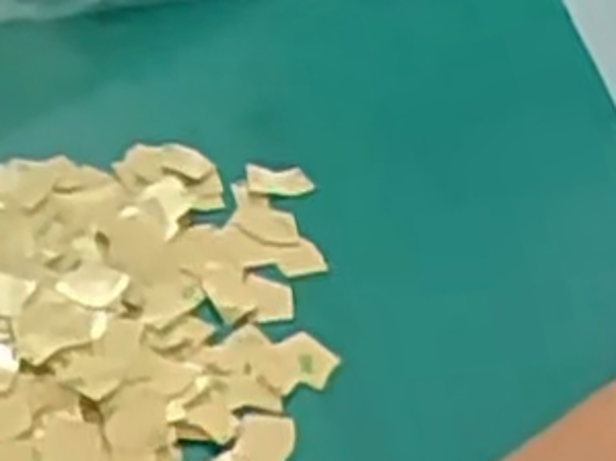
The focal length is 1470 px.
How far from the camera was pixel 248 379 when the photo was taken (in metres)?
0.386

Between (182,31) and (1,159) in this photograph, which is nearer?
(1,159)

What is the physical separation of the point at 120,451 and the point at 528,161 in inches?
7.77

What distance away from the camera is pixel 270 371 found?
0.389 meters

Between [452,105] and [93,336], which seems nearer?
[93,336]

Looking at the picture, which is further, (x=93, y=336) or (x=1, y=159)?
(x=1, y=159)

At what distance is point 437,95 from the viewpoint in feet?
1.637

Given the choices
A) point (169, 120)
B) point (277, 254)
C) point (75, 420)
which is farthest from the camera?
point (169, 120)

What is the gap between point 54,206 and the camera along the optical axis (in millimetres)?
414

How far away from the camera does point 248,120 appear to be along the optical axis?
476 millimetres

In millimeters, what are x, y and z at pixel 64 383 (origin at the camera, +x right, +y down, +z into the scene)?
(-61, 39, 368)

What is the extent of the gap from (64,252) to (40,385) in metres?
0.047

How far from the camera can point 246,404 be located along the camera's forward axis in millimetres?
381

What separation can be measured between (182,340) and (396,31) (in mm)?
163

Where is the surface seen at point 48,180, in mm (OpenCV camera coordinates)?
(-75, -15, 423)

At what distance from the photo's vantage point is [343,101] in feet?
1.627

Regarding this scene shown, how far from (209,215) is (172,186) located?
0.014m

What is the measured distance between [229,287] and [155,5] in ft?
0.396

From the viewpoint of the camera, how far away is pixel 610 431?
0.283 m

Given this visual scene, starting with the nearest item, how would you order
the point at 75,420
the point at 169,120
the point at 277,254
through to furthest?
the point at 75,420 → the point at 277,254 → the point at 169,120

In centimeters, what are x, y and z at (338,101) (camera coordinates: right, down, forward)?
(1.0, -4.4, 49.6)

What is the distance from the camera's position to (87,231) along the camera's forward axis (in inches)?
16.09

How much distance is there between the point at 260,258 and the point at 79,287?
56mm
